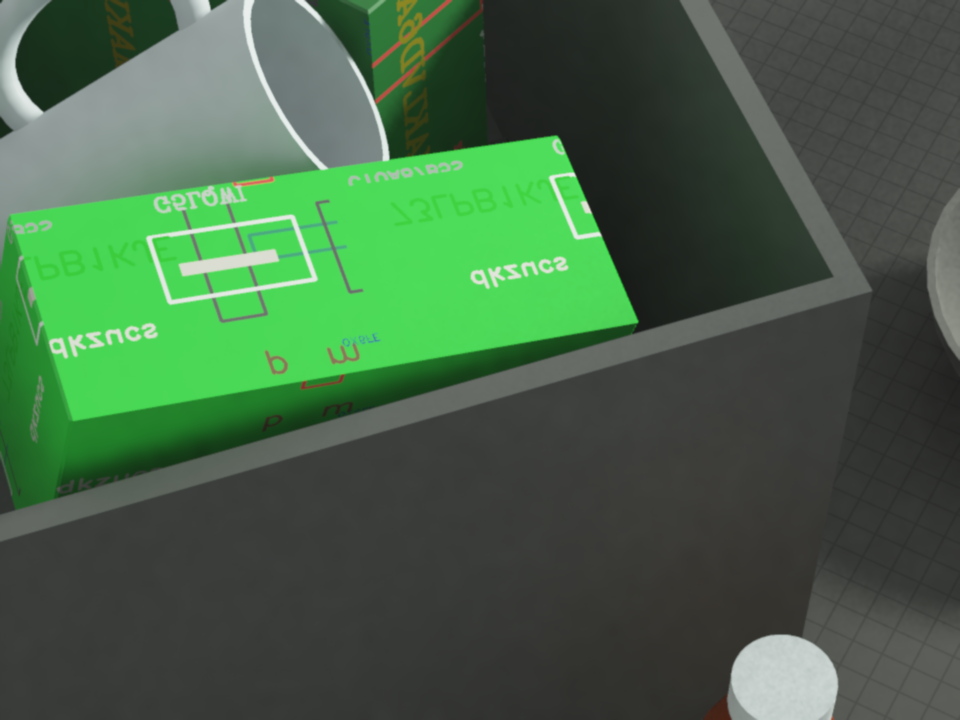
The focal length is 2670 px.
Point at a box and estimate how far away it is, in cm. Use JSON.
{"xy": [285, 306], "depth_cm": 71.0}
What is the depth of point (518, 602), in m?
0.80
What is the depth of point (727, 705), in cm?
76.9
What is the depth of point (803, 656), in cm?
75.6
